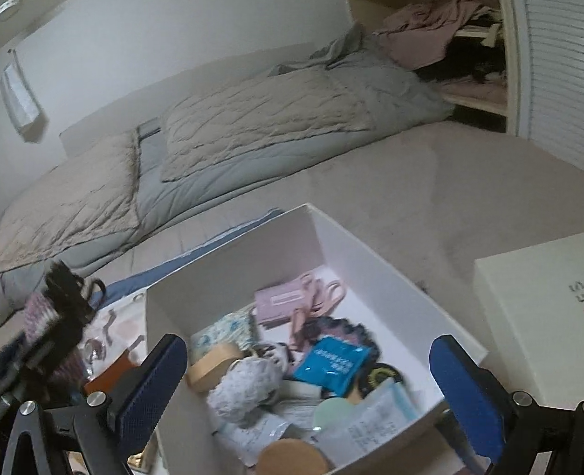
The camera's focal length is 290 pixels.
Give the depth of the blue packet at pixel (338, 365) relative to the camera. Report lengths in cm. Roughly 28.3 centimetres.
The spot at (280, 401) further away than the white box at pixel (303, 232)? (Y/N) N
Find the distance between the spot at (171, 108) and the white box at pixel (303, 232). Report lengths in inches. About 31.3 inches, straight-line.
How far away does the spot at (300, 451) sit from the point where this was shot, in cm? The camera is 20.7 centimetres from the spot at (300, 451).
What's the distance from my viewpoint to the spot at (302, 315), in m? 0.352 metres.
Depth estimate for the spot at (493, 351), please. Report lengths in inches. I'd say 10.8 inches.
